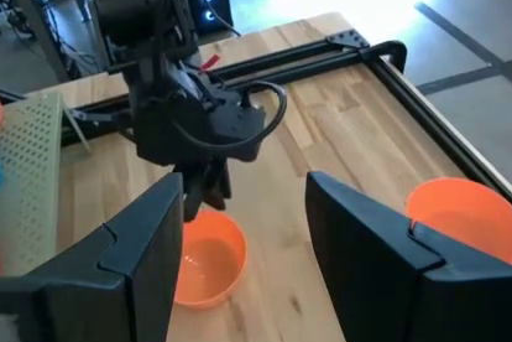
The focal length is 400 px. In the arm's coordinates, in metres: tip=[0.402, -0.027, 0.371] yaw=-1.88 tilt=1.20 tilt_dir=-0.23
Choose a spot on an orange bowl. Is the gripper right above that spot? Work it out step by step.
Orange bowl: pixel (207, 258)
Spot straight below the gripper: below the picture
Offset right in the picture ≈ -0.097 m
Offset up in the picture ≈ 0.198 m
Picture right, in the arm's axes = (cos(yaw), sin(yaw)) = (cos(-1.88), sin(-1.88)) = (-0.304, -0.953)
Picture up, in the arm's axes = (-sin(yaw), cos(yaw)) = (0.953, -0.304)
Move = offset right × picture right + offset up × picture up = -0.097 × (-0.304, -0.953) + 0.198 × (0.953, -0.304) = (0.218, 0.032) m
Goal = tip + move = (0.402, -0.027) + (0.218, 0.032) = (0.620, 0.005) m
Length of the move = √(0.218² + 0.032²) = 0.220 m
Lined up (within 0.02 m)? 0.220 ≥ 0.02, so no
